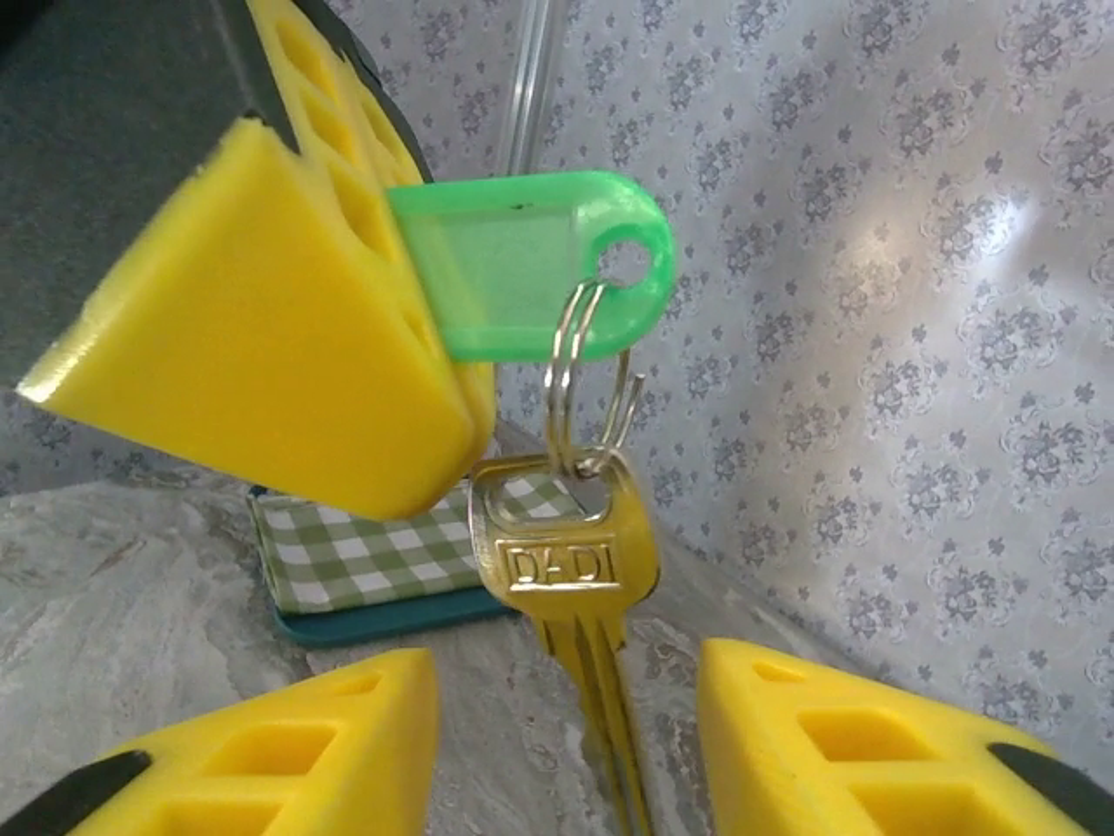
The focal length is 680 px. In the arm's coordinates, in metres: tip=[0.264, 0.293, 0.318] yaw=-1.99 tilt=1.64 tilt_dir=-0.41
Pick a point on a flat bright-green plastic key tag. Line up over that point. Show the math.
Flat bright-green plastic key tag: pixel (524, 262)
Where the gripper would land: (567, 676)
Gap right in the image: about -0.016 m
Gap up in the image: about 0.006 m
Image right, in the arm's axes = (cos(yaw), sin(yaw)) = (cos(-1.99), sin(-1.99)) = (-0.407, -0.913)
Image up, in the arm's axes = (-sin(yaw), cos(yaw)) = (0.913, -0.407)
Move = gap right * image right + gap up * image up = -0.016 * (-0.407, -0.913) + 0.006 * (0.913, -0.407) = (0.012, 0.012) m
New position = tip + move = (0.264, 0.293) + (0.012, 0.012) = (0.276, 0.305) m
Length of the move = sqrt(0.012^2 + 0.012^2) = 0.017 m
Lined up already (within 0.02 m)? 0.017 < 0.02, so yes
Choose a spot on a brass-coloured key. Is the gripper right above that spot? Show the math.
Brass-coloured key: pixel (566, 565)
Where the gripper would land: (567, 676)
Gap right in the image: about -0.004 m
Gap up in the image: about 0.001 m
Image right, in the arm's axes = (cos(yaw), sin(yaw)) = (cos(-1.99), sin(-1.99)) = (-0.407, -0.913)
Image up, in the arm's axes = (-sin(yaw), cos(yaw)) = (0.913, -0.407)
Move = gap right * image right + gap up * image up = -0.004 * (-0.407, -0.913) + 0.001 * (0.913, -0.407) = (0.003, 0.003) m
New position = tip + move = (0.264, 0.293) + (0.003, 0.003) = (0.267, 0.296) m
Length of the move = sqrt(0.003^2 + 0.003^2) = 0.004 m
Lined up (within 0.02 m)? 0.004 < 0.02, so yes
